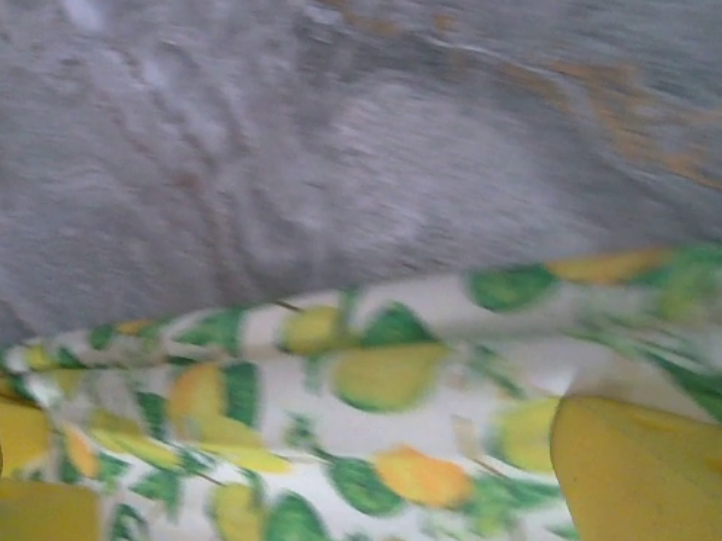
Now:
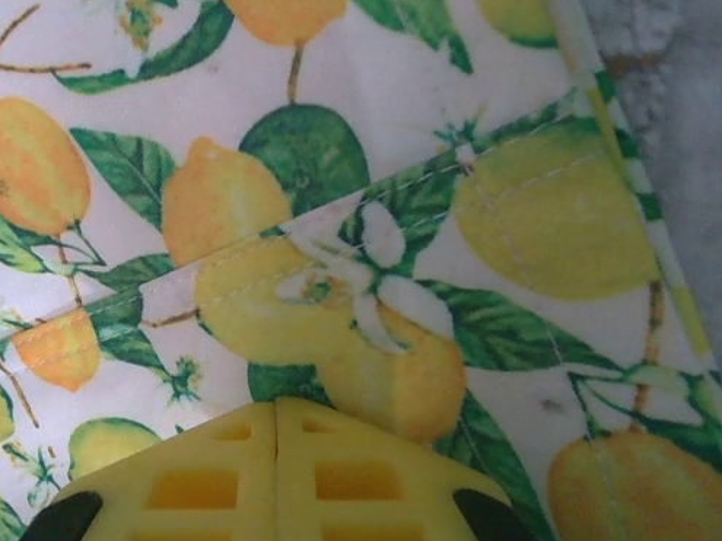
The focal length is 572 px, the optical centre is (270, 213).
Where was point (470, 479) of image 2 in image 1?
on the gripper
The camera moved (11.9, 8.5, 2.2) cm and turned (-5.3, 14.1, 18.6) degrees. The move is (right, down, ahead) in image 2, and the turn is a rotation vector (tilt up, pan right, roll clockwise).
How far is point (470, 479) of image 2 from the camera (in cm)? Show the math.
Match in image 1: it moves with the camera, so can't triangulate
Depth by eye ≈ 6.6 cm
